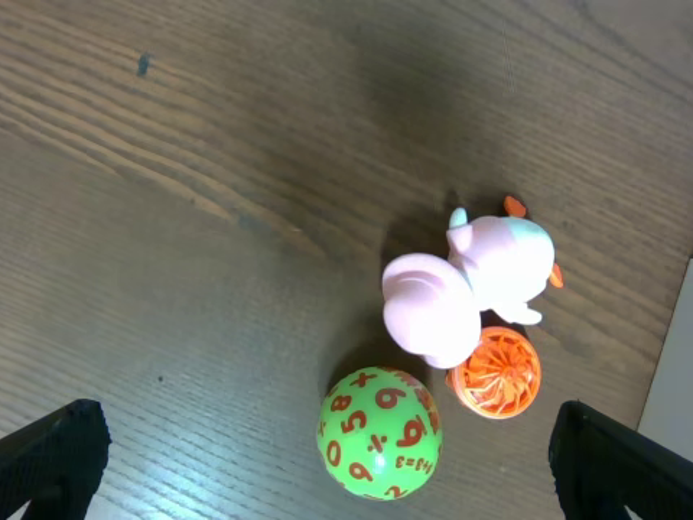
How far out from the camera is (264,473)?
10.77 inches

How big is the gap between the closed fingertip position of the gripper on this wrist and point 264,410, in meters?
0.196

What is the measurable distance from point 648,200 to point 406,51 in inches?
7.67

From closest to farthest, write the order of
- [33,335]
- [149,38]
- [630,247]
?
[33,335]
[149,38]
[630,247]

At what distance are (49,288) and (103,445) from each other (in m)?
0.218

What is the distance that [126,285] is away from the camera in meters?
0.276

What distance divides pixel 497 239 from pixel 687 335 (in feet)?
0.486

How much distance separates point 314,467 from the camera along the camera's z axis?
0.912ft

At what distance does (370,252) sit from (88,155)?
0.612 ft

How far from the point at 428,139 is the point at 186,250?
172mm

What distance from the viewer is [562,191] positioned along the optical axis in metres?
0.323

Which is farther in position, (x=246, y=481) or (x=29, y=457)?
(x=246, y=481)

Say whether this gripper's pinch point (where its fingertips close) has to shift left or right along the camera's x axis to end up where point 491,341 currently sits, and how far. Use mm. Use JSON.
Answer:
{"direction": "right", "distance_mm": 90}

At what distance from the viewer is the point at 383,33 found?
320mm

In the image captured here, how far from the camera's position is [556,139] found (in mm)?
327

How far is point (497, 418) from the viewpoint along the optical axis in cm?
27.5

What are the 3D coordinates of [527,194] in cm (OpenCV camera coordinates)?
(12.0, -4.4, 31.9)

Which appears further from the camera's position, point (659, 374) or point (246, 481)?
point (659, 374)

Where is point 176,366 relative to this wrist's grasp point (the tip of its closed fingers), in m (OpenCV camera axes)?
(-0.095, 0.030, 0.179)

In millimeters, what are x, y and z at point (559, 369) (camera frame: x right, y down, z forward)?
(135, 70, 306)

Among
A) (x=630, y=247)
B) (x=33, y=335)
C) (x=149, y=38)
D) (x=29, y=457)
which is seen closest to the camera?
(x=29, y=457)

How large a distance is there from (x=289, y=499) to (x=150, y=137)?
9.32 inches

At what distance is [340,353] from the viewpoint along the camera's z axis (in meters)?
0.288

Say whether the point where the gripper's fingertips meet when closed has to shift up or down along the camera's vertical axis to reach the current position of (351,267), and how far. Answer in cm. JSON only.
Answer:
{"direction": "up", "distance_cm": 2.9}

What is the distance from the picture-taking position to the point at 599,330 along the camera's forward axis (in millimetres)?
313

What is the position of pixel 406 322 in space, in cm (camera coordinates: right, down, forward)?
(3.1, 3.3, 25.3)

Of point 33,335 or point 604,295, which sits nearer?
point 33,335
